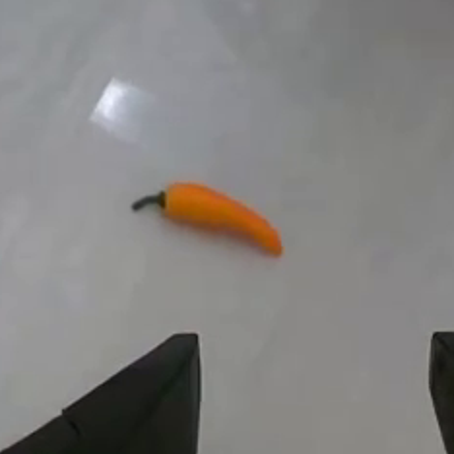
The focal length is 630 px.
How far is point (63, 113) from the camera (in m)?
0.249
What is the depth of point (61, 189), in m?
0.239
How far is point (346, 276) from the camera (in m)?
0.267
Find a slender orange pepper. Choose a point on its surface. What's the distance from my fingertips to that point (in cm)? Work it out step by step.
Where the fingertips would meet: pixel (313, 371), depth ≈ 11.0 cm
Slender orange pepper: pixel (218, 214), depth ≈ 25.0 cm
Ahead = object depth − fingertip depth = 25.0 − 11.0 = 14.0 cm
Right of the fingertips ≈ -2.5 cm
Down from the fingertips ≈ -3.8 cm
Straight-line distance = √(ahead² + right² + down²) = √(14.0² + (-2.5)² + (-3.8)²) = 14.7 cm
